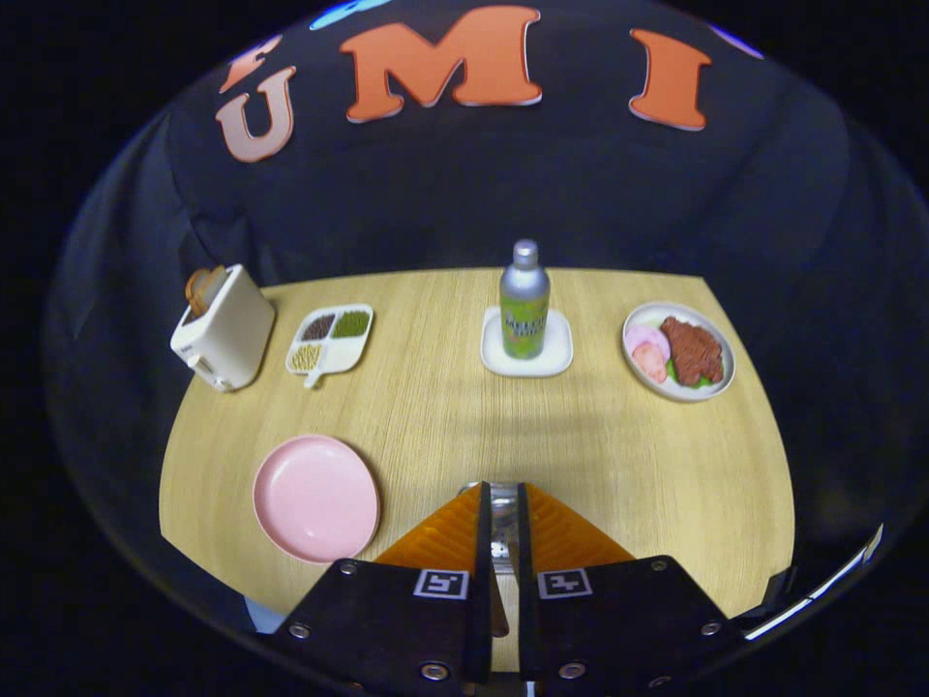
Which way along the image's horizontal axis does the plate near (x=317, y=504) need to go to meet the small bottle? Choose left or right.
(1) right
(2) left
1
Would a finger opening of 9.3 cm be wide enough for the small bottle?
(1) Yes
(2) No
1
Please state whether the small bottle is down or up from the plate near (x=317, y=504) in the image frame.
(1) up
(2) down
1
